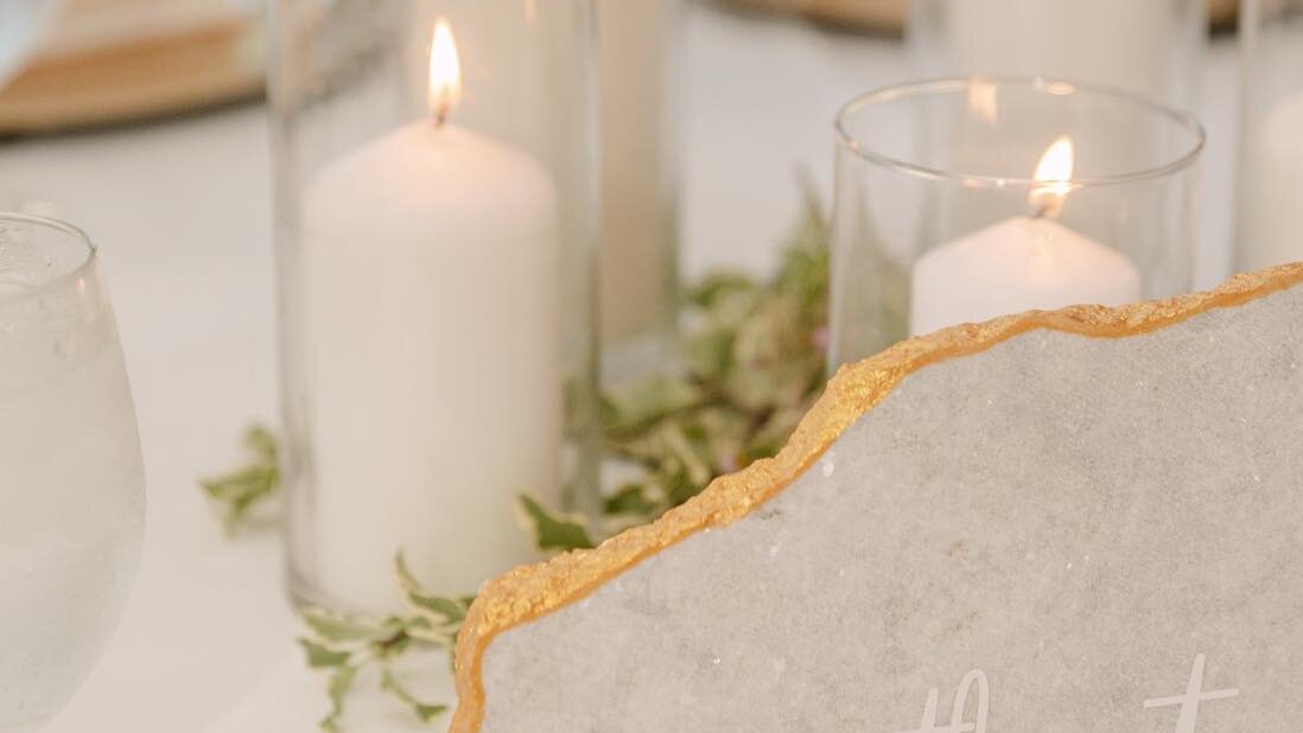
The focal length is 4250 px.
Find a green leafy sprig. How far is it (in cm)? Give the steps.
Location: (641, 448)
Opposite edges: (299, 641), (825, 316)
Size in pixels = sqrt((825 - 299)^2 + (641 - 316)^2) = 618 px
Real size ≈ 17.1 cm
Depth = focal length * real size / size in pixels = 4250 * 17.1 / 618 = 117.6 cm
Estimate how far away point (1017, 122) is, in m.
1.078
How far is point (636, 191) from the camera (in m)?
1.241
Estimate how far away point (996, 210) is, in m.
1.026
